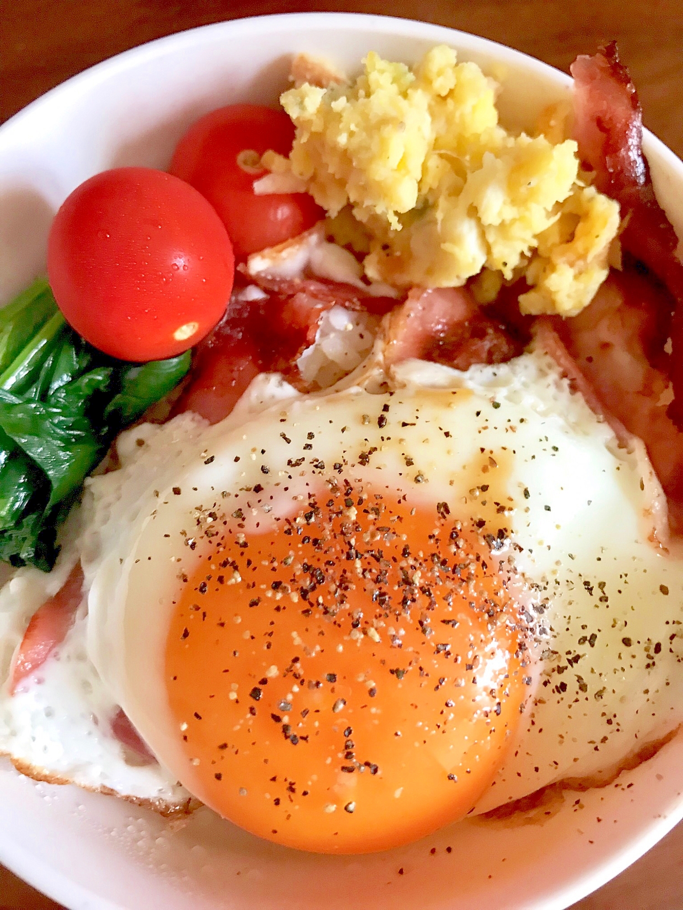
Estimate the true distance between the bacon strip at (446, 331) and the egg yolk at (346, 671).
51 mm

Distance of the bacon strip at (446, 331) from the lens?
140 mm

How far does the egg yolk at (346, 671) lie from the point of view of this shot?
119 mm

Measure the scrambled egg at (449, 184) to the red cherry tomato at (140, 264), straight line.
43 mm

I need to know if the red cherry tomato at (140, 264) is closer than 190 mm to the camera.
yes

